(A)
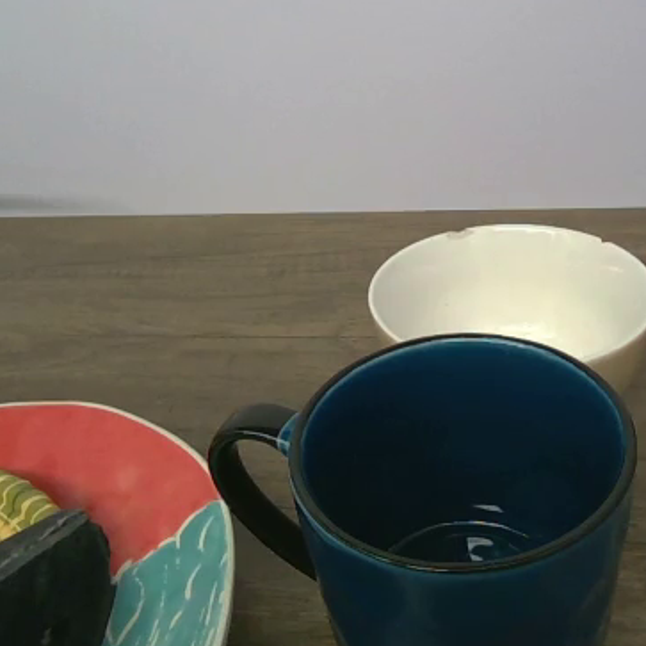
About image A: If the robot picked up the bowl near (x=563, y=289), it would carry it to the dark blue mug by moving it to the left in the frame.
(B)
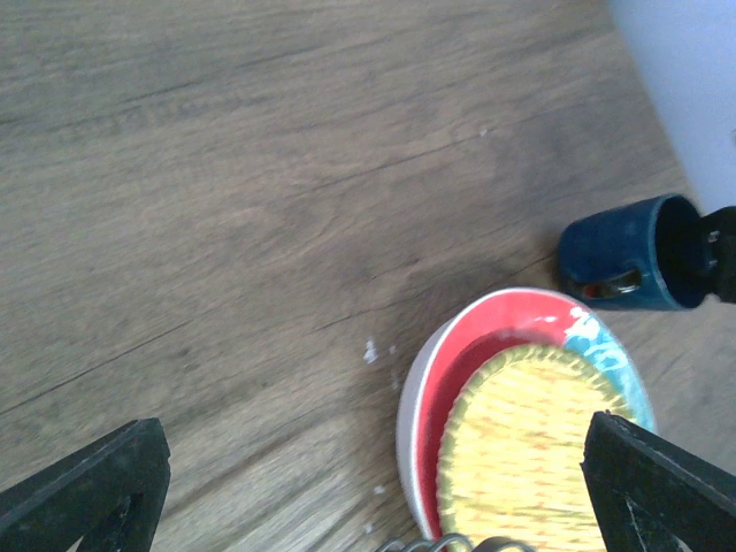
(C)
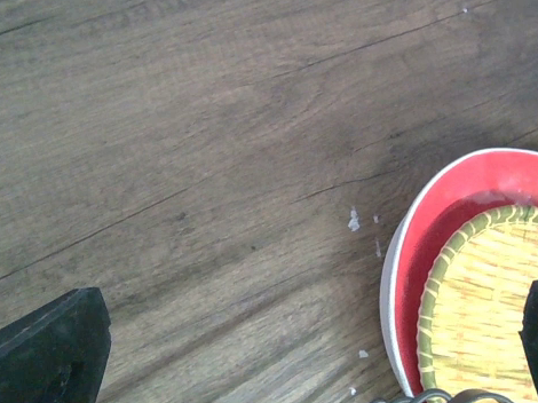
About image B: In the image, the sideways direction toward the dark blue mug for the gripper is right.
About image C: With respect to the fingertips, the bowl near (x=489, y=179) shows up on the right side of the frame.
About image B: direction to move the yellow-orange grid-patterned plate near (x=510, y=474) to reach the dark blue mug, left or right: right
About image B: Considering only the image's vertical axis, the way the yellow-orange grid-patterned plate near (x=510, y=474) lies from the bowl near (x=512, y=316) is down.
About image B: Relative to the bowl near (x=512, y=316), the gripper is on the left.
